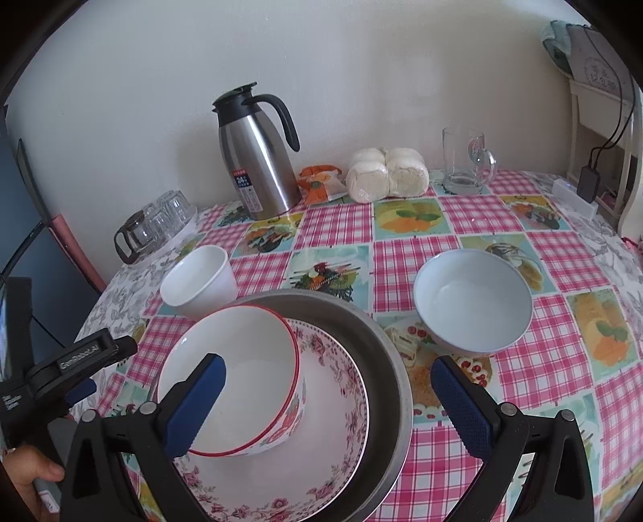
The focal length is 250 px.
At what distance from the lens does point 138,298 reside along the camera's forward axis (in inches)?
16.41

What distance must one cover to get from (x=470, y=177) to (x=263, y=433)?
0.477 m

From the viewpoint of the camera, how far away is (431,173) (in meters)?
0.467

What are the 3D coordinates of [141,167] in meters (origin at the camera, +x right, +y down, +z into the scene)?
(-0.612, -0.384, 0.577)

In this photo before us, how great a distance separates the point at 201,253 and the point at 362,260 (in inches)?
9.43

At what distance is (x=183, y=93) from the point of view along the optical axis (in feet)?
1.372

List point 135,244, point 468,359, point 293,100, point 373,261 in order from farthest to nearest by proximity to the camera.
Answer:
point 135,244 → point 293,100 → point 373,261 → point 468,359

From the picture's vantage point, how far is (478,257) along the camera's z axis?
21.3cm

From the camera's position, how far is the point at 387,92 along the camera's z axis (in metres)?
0.401

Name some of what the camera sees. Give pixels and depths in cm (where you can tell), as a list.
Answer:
- orange packet (319, 184): 43.8 cm
- pale blue bowl (474, 301): 20.8 cm
- plain white bowl (201, 281)
- round metal pan (386, 349): 16.7 cm
- red-rimmed white bowl (237, 361): 20.9 cm
- glass mug (466, 160)

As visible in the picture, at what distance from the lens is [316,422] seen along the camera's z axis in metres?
0.165

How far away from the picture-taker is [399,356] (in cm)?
16.1

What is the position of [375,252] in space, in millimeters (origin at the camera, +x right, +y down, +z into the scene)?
(67, -41, 329)

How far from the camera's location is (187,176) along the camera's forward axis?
1.980ft

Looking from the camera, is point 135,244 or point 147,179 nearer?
point 135,244

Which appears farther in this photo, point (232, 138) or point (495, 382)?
point (232, 138)

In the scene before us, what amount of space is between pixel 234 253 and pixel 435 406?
38.3 cm

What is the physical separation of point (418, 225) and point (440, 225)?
0.108ft
